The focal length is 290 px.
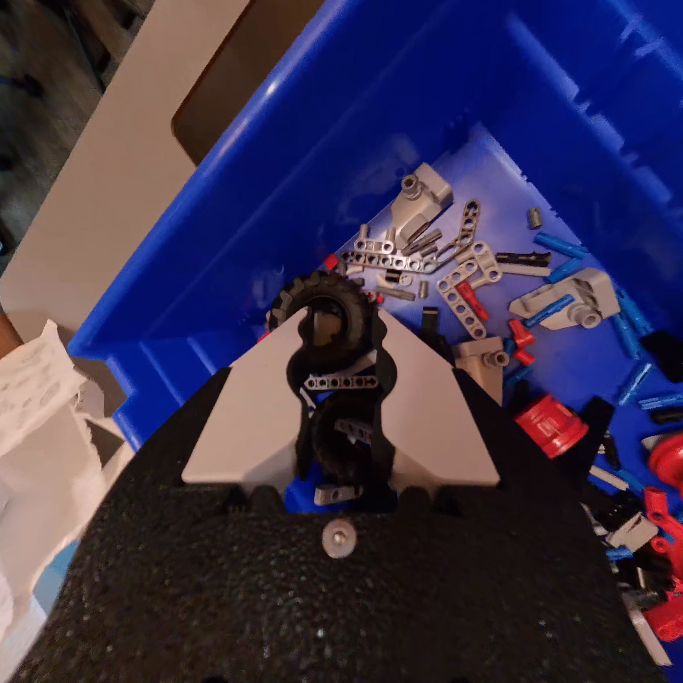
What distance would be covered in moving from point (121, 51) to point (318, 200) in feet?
5.162

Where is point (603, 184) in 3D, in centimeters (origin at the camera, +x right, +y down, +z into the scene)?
(10.0, -6.0, 10.9)

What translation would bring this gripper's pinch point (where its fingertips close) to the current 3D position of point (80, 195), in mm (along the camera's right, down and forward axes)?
(-222, -109, 91)

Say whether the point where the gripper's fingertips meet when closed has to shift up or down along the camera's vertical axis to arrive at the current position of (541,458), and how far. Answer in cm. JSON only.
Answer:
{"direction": "down", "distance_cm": 4.2}

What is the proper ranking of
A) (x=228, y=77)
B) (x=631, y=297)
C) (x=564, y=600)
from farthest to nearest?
(x=228, y=77)
(x=631, y=297)
(x=564, y=600)

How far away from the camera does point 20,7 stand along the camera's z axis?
1.168 m

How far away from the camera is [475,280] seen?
0.156 meters

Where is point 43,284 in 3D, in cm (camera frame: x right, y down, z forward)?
(-28.5, -5.5, 27.3)

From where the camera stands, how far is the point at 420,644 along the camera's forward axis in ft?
0.129

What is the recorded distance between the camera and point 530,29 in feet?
0.311

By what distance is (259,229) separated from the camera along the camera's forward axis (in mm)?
125

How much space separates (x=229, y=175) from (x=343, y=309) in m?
0.078

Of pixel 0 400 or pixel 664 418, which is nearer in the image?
pixel 664 418

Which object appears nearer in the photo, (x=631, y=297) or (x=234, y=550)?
(x=234, y=550)

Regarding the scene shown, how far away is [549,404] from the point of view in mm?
137

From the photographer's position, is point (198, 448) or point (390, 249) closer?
point (198, 448)

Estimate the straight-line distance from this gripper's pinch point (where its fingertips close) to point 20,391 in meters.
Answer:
0.261

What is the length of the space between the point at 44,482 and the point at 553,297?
41.1 centimetres

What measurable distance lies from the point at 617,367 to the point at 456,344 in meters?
0.077

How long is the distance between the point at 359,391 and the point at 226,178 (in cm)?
12.5

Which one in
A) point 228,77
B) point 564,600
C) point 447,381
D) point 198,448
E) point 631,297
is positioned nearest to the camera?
point 564,600

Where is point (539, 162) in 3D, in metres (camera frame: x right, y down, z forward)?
(0.090, -0.081, 0.131)

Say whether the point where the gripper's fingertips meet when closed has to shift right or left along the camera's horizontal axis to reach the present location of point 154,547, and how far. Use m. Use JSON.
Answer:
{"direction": "left", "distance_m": 0.034}

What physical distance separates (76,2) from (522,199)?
1884 millimetres

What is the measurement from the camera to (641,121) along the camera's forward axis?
8.5 cm

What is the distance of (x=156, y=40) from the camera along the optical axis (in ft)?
0.658

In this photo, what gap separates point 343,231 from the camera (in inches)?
6.57
